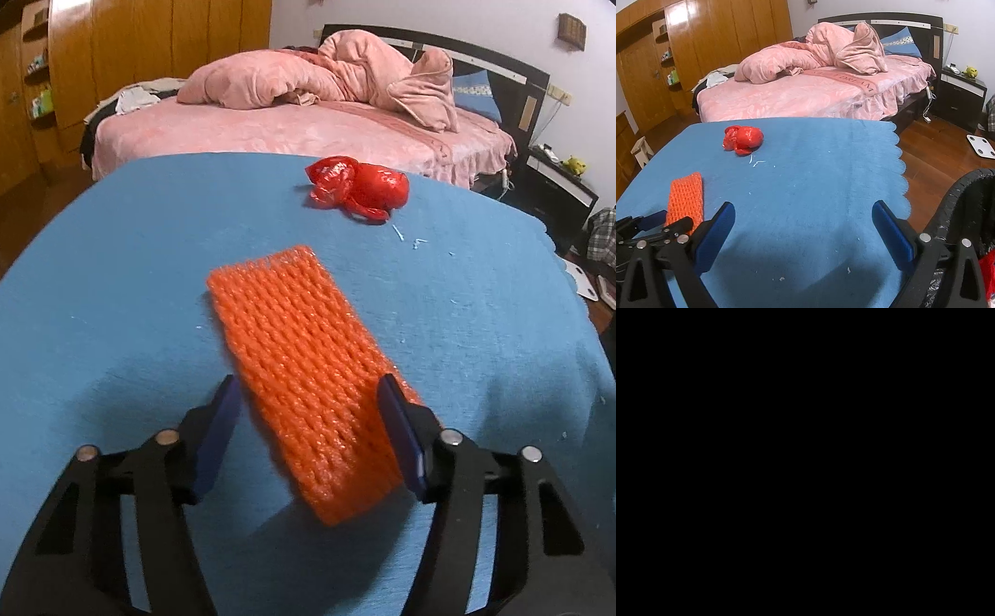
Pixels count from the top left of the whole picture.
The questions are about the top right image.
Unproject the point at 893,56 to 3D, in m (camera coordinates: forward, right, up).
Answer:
(1.277, 0.837, 0.924)

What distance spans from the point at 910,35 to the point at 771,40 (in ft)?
8.193

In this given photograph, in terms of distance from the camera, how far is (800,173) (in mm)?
236

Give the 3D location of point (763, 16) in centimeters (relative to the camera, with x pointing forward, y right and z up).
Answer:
(234.6, -76.8, 255.6)

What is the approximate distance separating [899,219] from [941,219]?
0.328 ft

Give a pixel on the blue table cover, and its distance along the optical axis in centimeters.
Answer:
(817, 175), 22.9 centimeters

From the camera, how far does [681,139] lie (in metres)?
0.398

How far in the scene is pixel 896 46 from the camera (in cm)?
129.2

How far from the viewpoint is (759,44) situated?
261.6cm

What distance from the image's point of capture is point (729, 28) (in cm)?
211.6

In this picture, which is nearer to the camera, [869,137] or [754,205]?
[754,205]

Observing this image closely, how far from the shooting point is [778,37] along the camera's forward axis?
275.0cm

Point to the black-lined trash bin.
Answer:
[992,214]

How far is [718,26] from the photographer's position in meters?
1.972

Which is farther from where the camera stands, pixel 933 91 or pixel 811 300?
pixel 933 91

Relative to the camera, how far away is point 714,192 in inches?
8.85

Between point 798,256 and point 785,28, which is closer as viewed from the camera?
point 798,256

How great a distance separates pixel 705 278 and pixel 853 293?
0.489ft

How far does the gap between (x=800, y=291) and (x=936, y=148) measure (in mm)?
1255
